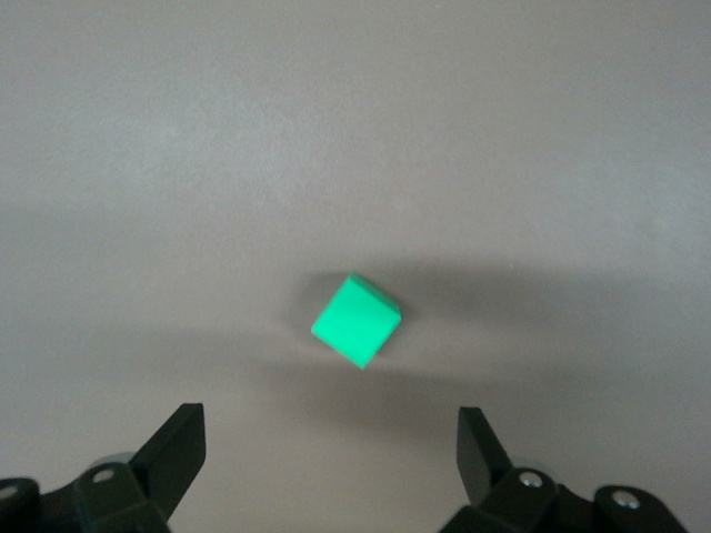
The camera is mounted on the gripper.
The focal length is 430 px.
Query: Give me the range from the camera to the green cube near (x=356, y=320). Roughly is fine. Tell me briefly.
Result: Estimated at 23 centimetres.
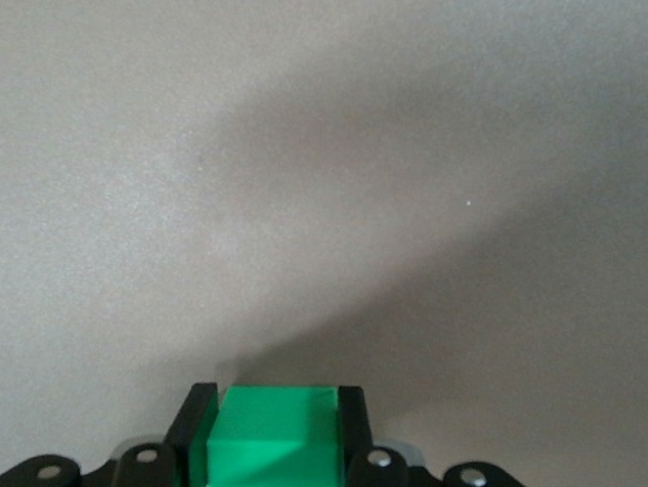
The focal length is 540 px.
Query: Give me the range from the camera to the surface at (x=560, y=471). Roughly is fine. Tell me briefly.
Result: Estimated at 18 centimetres.
